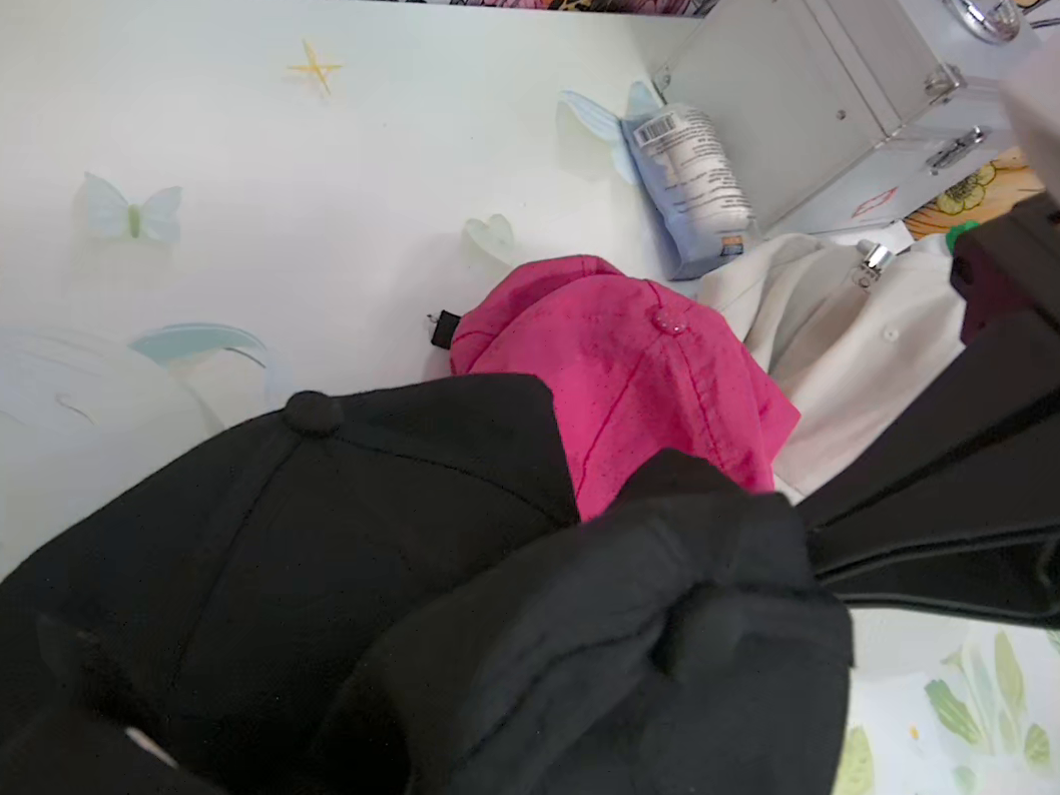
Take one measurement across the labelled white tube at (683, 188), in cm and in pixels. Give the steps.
Physical span ≈ 6.4 cm
Opposite edges: (651, 202), (731, 170)
Span in the image = √((731 − 651)² + (202 − 170)²) = 86 px
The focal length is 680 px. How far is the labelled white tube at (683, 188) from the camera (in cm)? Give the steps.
Distance from the camera = focal length × physical span / span in the image = 680 × 6.4 / 86 = 50.6 cm
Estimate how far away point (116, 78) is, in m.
0.33
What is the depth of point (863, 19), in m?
0.43
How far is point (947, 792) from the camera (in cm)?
40.7
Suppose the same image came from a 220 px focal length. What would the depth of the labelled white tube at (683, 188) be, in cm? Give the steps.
Distance from the camera = focal length × physical span / span in the image = 220 × 6.4 / 86 = 16.4 cm
